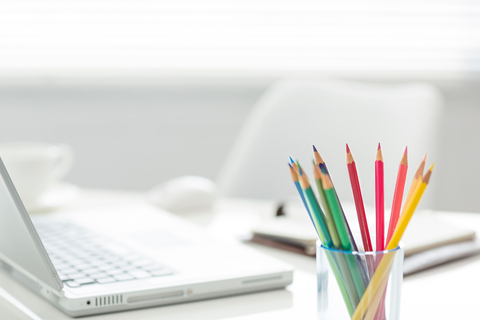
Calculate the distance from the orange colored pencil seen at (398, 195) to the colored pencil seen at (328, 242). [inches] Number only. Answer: 2.9
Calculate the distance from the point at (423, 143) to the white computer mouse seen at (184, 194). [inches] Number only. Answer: 19.6
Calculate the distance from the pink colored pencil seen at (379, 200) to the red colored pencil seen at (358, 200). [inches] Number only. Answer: 0.7
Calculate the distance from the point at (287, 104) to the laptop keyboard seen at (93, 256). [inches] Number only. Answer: 35.9
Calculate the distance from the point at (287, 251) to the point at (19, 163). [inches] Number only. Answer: 19.8
